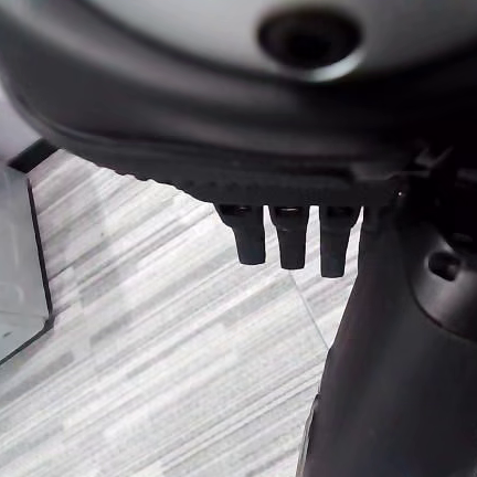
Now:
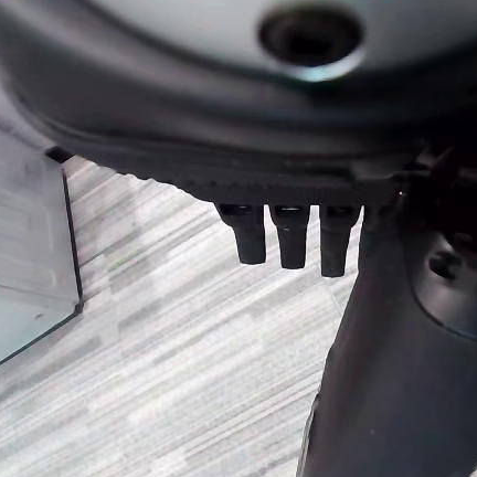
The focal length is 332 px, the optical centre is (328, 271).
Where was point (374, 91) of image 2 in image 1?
on the gripper
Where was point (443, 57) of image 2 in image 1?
on the gripper
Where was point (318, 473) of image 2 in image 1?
on the gripper
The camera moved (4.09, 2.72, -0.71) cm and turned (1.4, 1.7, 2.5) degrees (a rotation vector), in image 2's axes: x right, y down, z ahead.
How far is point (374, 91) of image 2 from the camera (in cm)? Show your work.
Match in image 1: it moves with the camera, so can't triangulate
Depth by eye ≈ 4.7 cm
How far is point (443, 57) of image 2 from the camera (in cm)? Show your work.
Match in image 1: it moves with the camera, so can't triangulate
Depth by eye ≈ 4.4 cm
